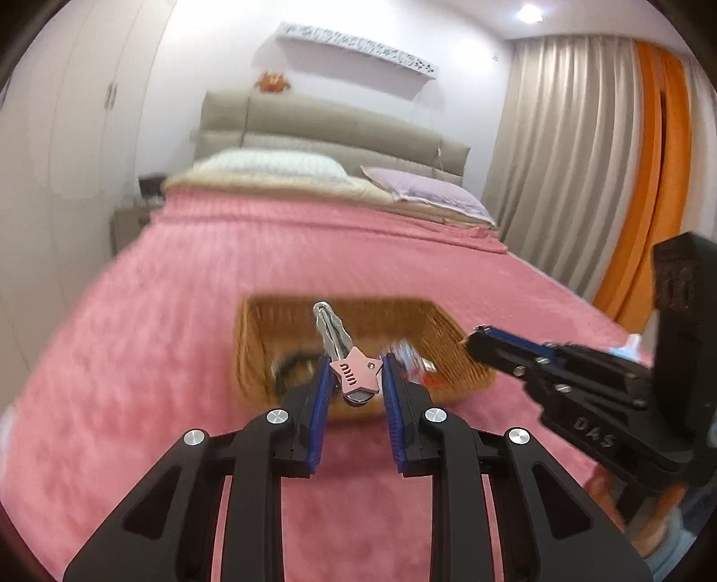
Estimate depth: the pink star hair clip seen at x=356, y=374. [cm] 11.8 centimetres.
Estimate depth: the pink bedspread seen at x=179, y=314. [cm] 34.9 centimetres.
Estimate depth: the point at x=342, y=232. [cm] 90.2 centimetres.
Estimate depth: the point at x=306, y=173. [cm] 109.0 centimetres.
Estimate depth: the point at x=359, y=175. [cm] 156.3 centimetres.
